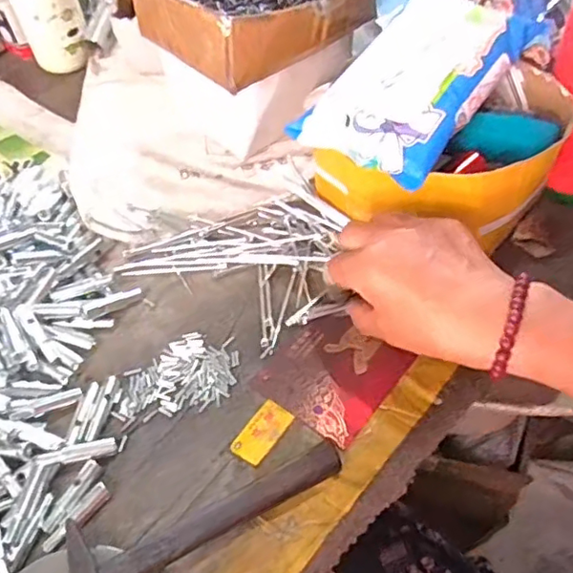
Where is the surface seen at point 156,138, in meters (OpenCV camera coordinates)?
(-0.134, -0.151, 0.599)

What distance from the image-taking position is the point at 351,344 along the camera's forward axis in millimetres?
427

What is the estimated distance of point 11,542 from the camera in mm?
344

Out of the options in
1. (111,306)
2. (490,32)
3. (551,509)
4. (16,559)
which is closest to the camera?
(16,559)

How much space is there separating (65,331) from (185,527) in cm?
19.1

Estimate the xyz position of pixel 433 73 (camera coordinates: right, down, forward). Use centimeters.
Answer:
(10.0, -14.5, 40.5)

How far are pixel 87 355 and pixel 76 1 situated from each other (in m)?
0.440

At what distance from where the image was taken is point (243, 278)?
47.8 centimetres

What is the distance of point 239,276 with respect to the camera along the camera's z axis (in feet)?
1.575

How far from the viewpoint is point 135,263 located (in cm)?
49.5

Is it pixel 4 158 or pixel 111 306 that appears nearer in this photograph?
pixel 111 306

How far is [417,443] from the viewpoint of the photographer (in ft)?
1.248

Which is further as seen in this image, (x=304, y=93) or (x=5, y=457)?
(x=304, y=93)

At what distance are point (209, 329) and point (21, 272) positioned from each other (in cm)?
16.1

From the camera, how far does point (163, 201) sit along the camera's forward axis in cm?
54.0

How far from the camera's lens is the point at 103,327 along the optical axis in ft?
1.501

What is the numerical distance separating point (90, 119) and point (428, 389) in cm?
45.9

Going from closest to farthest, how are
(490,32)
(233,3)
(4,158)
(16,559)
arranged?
(16,559) → (490,32) → (233,3) → (4,158)

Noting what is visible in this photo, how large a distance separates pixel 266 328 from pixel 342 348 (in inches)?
2.40

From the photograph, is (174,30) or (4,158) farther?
(4,158)

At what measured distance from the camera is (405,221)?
1.272 feet

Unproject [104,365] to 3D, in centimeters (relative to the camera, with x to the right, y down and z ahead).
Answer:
(-13.9, 6.1, 43.5)
